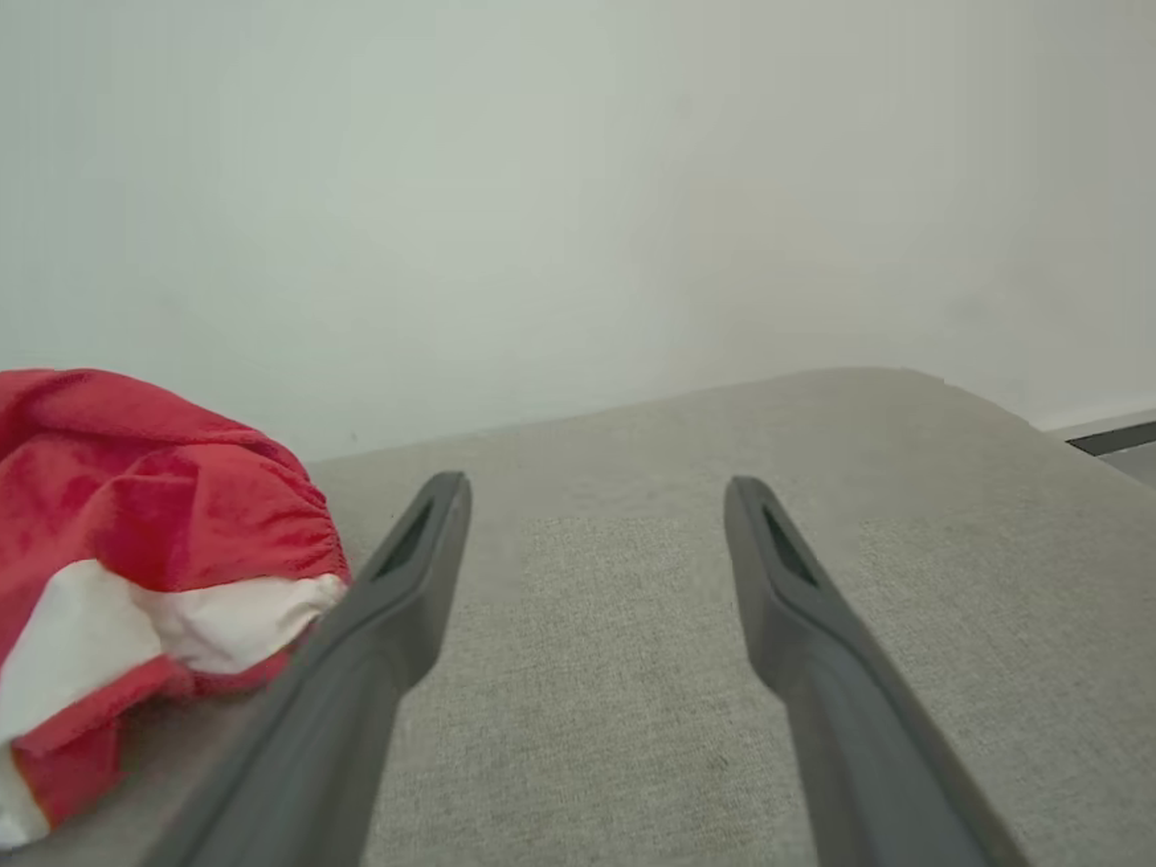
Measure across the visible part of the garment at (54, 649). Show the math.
Actual size ≈ 16.3 cm
Endpoints: (50, 828), (62, 372)
Apparent size = √((62 − 50)² + (828 − 372)²) = 456 px
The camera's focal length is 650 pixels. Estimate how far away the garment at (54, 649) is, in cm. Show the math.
Depth = focal length × actual size ÷ apparent size = 650 × 16.3 ÷ 456 = 23.2 cm
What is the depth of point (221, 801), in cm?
5.9
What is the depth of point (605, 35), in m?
0.618
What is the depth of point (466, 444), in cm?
43.9
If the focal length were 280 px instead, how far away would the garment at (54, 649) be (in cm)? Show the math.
Depth = focal length × actual size ÷ apparent size = 280 × 16.3 ÷ 456 = 10.0 cm
